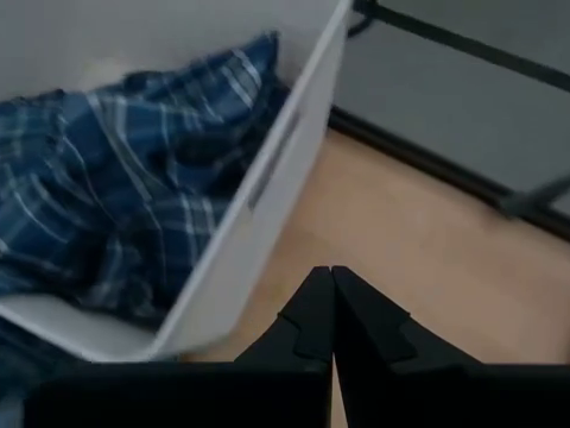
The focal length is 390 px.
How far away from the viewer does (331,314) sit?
0.246ft

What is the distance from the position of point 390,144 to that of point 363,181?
0.052 meters

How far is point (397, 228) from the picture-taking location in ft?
1.379

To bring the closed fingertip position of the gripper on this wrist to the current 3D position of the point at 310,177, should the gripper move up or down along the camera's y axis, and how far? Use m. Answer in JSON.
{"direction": "up", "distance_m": 0.061}

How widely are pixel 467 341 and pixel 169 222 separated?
1.009 feet

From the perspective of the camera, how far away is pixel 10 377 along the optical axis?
1.003 ft

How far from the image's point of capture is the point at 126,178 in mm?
276

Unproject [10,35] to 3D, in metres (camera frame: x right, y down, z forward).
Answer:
(-0.237, -0.154, 0.334)

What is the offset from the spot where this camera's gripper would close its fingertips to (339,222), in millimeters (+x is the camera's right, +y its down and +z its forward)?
(47, -9, 319)

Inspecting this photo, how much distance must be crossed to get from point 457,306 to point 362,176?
0.172 metres

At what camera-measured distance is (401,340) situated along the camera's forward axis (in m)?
0.064

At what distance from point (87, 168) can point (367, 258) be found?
279mm

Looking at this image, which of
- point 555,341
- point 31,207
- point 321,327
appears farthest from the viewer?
point 555,341

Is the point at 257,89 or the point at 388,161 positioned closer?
the point at 257,89

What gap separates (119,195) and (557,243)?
0.430 meters

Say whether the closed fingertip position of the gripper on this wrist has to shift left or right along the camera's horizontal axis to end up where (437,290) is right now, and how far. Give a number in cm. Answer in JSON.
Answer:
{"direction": "right", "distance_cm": 14.6}

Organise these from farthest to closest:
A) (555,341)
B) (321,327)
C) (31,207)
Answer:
(555,341)
(31,207)
(321,327)

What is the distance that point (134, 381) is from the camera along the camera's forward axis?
0.035 meters

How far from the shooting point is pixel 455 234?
0.412 meters

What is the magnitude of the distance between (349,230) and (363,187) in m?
0.054

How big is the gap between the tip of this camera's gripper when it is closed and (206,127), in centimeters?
20.0

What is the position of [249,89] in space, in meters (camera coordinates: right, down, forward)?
(-0.026, -0.093, 0.290)

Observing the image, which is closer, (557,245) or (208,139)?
(208,139)

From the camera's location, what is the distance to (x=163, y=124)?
0.888 ft

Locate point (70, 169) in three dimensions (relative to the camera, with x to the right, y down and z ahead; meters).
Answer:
(-0.149, -0.031, 0.269)

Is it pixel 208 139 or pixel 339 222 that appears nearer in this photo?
pixel 208 139

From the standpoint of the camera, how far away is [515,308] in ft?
1.258
